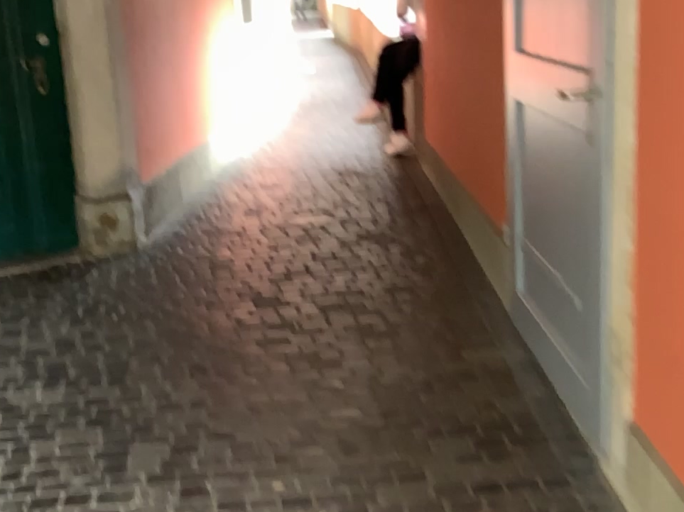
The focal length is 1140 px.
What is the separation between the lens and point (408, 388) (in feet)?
13.1

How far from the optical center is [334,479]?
3314 mm

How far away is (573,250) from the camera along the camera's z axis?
3.47 metres

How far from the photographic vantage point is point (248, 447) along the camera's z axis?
356 cm

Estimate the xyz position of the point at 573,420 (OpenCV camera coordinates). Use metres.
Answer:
(0.72, 0.52, 3.62)

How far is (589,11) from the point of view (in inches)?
123

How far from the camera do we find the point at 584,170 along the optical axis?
11.0ft

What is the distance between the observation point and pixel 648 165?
2755 millimetres

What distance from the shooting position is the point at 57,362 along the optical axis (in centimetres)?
446

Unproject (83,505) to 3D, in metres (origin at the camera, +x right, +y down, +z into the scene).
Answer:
(-0.74, 0.71, 3.21)

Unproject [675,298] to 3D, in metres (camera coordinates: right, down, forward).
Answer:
(0.75, 0.10, 2.62)

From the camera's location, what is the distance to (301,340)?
4531 millimetres
